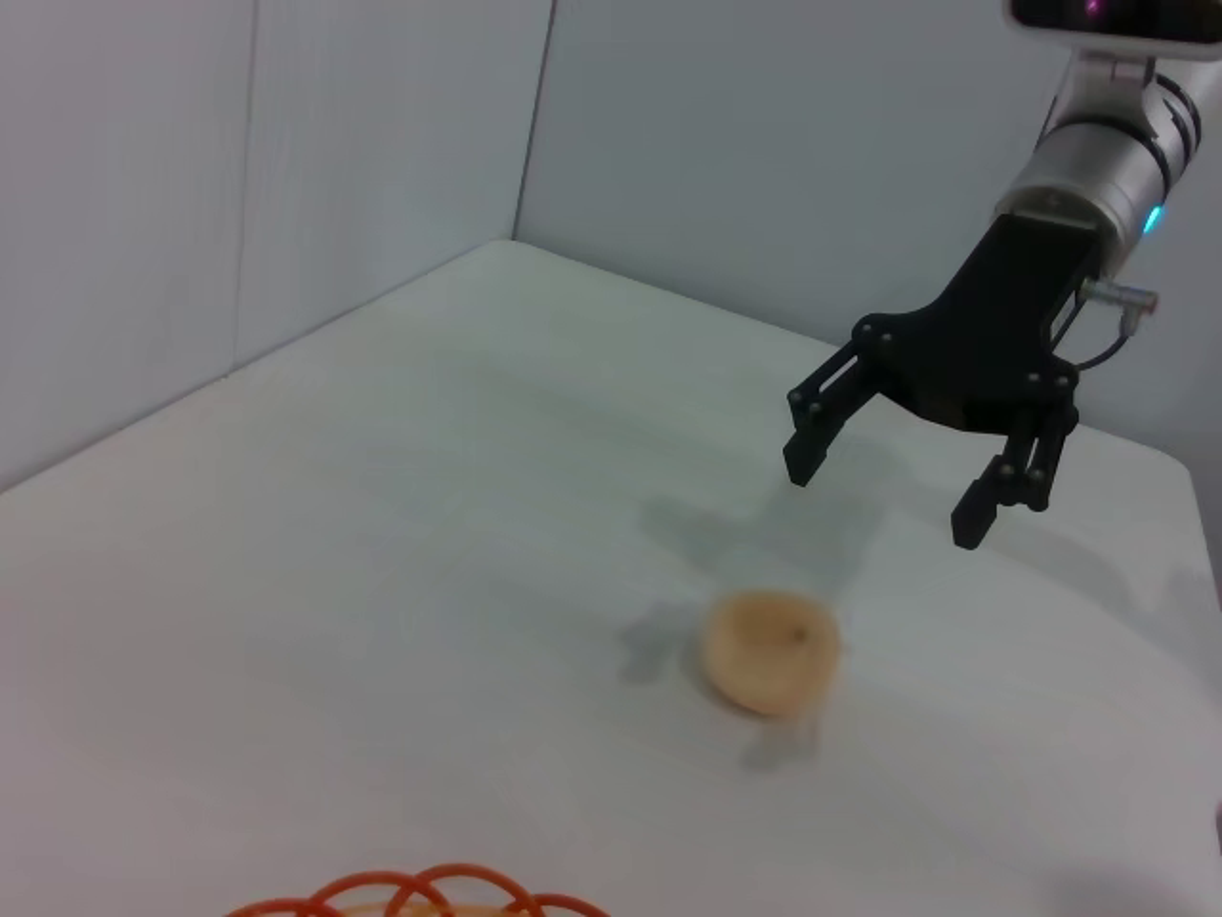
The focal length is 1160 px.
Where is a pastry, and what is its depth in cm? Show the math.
Pixel: (772, 648)
Edges: (701, 629), (833, 673)
Apparent size = √((833 - 701)² + (673 - 629)²) = 139 px
Real size ≈ 6.5 cm
Depth = focal length · real size / apparent size = 1160 · 6.5 / 139 = 54.2 cm
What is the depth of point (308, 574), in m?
0.543
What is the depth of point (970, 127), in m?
0.870
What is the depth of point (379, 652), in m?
0.506
